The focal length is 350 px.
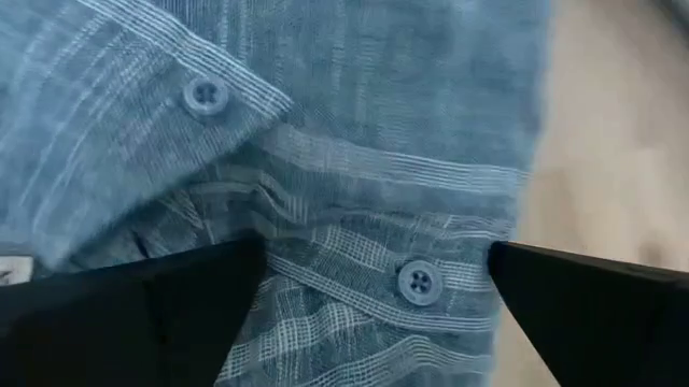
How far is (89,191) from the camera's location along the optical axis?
86 mm

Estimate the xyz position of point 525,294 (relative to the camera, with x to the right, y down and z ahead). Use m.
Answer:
(0.047, 0.025, 0.090)

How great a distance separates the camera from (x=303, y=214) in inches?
3.80

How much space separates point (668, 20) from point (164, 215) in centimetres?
17.8

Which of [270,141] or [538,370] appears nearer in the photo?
[270,141]

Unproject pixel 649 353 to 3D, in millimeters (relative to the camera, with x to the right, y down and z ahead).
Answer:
(53, 28, 61)

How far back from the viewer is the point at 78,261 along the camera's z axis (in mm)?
91

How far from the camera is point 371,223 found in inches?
3.86

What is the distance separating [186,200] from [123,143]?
0.02 meters

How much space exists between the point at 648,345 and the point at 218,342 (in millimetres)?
86

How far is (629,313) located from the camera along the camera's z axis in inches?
2.51

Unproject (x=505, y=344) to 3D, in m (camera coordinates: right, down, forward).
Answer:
(0.064, 0.059, 0.138)

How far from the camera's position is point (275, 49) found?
8.9 cm

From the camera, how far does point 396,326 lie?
9.7cm

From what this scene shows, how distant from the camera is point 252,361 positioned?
96 millimetres

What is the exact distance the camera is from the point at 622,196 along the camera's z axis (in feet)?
0.43

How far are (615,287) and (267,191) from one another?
0.08m

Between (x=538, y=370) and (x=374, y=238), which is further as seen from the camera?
(x=538, y=370)

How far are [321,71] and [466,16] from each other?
43 mm

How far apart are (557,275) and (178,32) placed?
0.348ft

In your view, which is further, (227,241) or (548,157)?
(548,157)
